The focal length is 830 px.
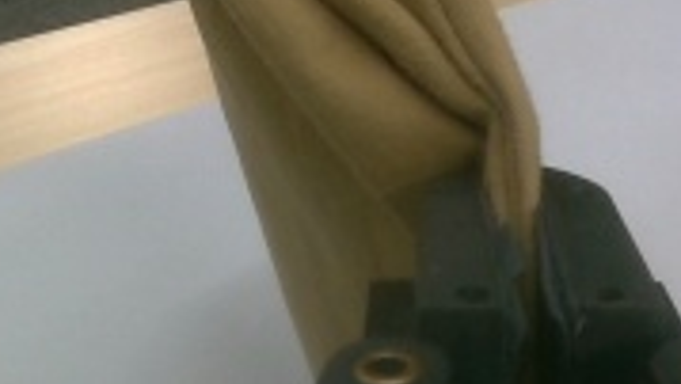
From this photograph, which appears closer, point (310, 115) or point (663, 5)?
point (310, 115)

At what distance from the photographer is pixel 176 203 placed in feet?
1.09

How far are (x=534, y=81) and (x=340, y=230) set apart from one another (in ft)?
1.00

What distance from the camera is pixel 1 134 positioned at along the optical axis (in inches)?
14.75

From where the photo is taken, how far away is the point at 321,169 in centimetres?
13.0

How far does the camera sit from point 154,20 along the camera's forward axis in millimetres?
442

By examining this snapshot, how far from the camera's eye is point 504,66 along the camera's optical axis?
105mm

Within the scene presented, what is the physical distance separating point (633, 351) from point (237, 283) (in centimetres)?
24.6

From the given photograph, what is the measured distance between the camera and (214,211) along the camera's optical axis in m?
0.33

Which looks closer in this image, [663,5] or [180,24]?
[180,24]

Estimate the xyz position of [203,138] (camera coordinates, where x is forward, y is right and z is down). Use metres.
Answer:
(0.359, -0.057, -0.023)

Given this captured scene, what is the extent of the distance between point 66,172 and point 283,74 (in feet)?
0.80

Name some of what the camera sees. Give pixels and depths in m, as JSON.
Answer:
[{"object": "fabric", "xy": [363, 17], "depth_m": 0.109}]

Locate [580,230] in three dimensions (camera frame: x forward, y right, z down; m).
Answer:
(0.091, 0.027, 0.004)

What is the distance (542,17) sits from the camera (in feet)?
1.51

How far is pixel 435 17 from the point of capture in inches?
4.29

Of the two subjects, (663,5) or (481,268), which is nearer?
(481,268)

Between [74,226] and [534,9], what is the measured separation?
282 millimetres
